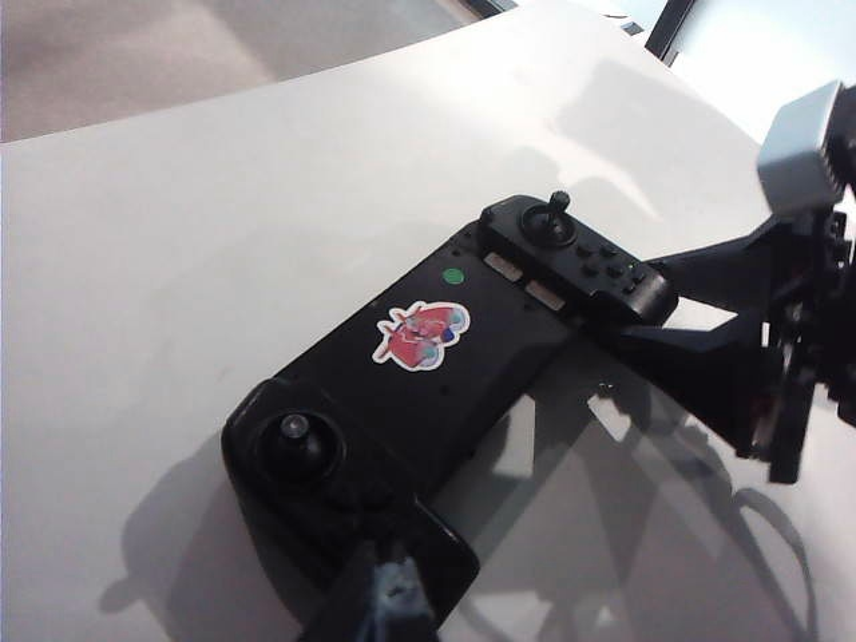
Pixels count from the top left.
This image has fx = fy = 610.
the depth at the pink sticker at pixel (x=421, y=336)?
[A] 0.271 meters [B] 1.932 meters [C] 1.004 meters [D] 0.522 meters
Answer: A
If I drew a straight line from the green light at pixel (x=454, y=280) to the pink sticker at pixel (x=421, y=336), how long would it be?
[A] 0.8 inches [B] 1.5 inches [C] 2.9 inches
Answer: B
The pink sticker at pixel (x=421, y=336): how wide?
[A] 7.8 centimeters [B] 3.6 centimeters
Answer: B
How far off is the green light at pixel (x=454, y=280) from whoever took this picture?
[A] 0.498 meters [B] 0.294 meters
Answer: B
